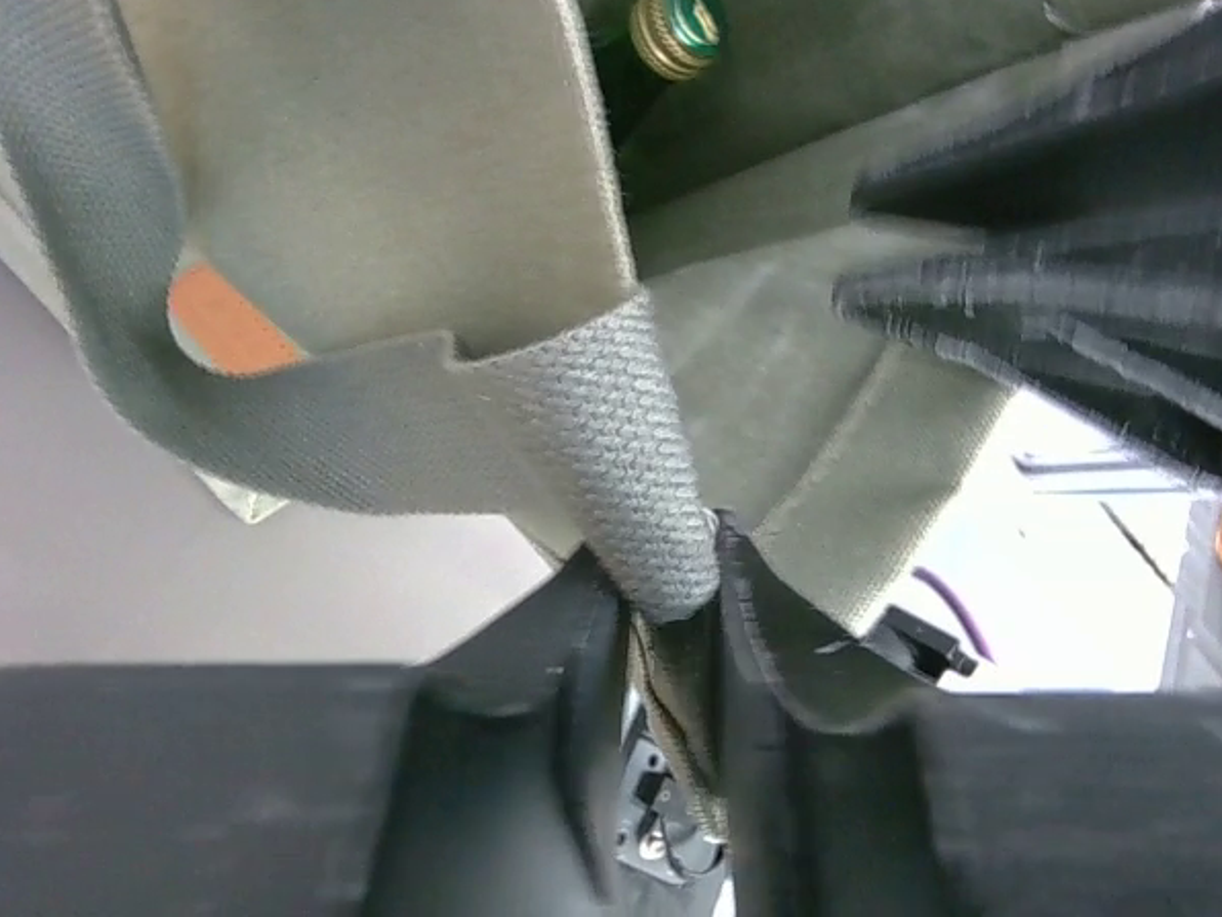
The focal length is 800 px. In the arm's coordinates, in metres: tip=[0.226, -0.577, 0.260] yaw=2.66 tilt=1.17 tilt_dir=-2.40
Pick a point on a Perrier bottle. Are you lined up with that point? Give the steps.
Perrier bottle: pixel (675, 35)
Where the gripper would land if lowered straight down: (327, 549)
Offset right in the image: about 0.036 m
Offset up in the image: about 0.144 m
Image right, in the arm's axes = (cos(yaw), sin(yaw)) = (cos(2.66), sin(2.66)) = (-0.886, 0.463)
Image up, in the arm's axes = (-sin(yaw), cos(yaw)) = (-0.463, -0.886)
Move = offset right * image right + offset up * image up = 0.036 * (-0.886, 0.463) + 0.144 * (-0.463, -0.886) = (-0.099, -0.111) m
Target = tip + move = (0.226, -0.577) + (-0.099, -0.111) = (0.127, -0.688) m
Length of the move = sqrt((-0.099)^2 + (-0.111)^2) = 0.149 m
Lined up (within 0.02 m)? 0.149 >= 0.02, so no
